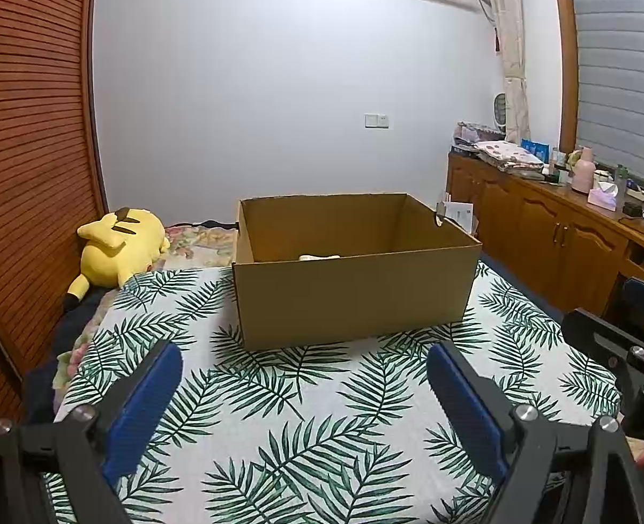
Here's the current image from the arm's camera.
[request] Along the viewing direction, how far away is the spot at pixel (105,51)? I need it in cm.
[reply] 145.9 centimetres.
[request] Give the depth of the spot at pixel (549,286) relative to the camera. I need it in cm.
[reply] 141.8 centimetres.
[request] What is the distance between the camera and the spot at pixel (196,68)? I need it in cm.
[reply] 168.1 centimetres.
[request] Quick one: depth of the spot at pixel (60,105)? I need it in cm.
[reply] 69.8 centimetres.
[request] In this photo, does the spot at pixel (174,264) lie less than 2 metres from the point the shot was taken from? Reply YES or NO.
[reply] YES.
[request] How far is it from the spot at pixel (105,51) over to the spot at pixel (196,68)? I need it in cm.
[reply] 67.7 centimetres.
